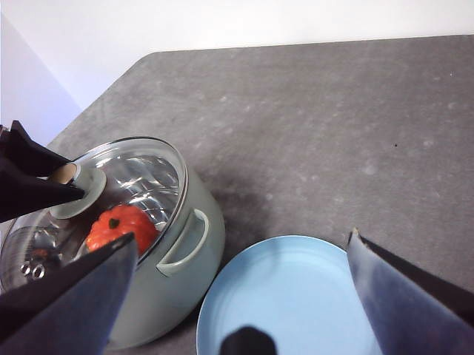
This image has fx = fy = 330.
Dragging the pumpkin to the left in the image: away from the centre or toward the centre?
Away from the centre
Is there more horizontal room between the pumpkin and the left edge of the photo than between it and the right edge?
No
